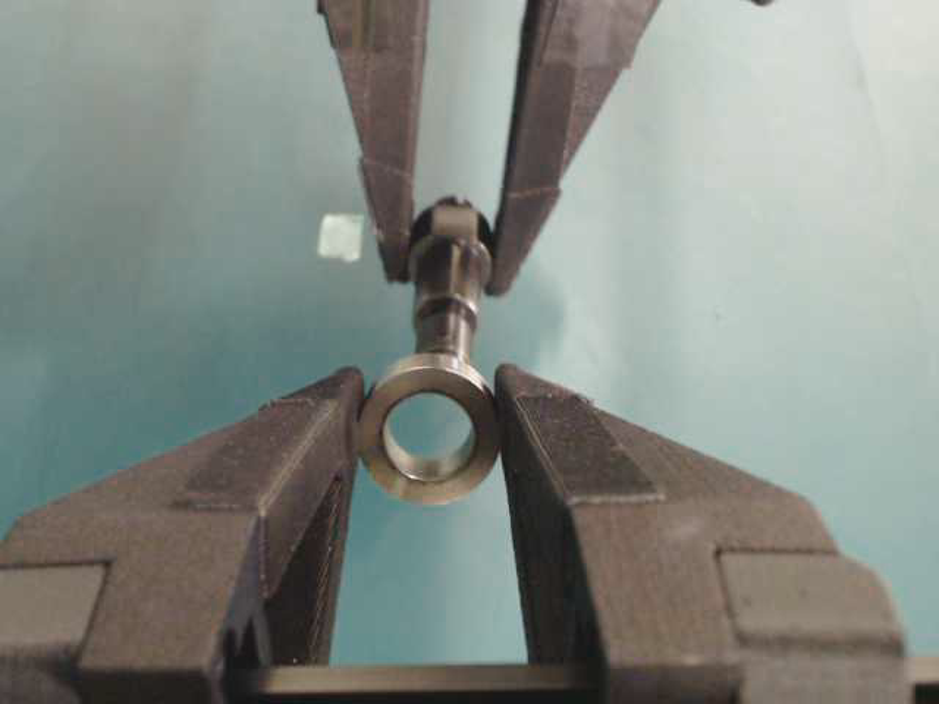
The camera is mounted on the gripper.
closest to lens, the washer at <429, 484> or the tiny pale scrap at <342, 235> = washer
point-to-point distance the washer at <429, 484>–the tiny pale scrap at <342, 235> (mm) = 101
width of the tiny pale scrap at <342, 235> (mm) = 11
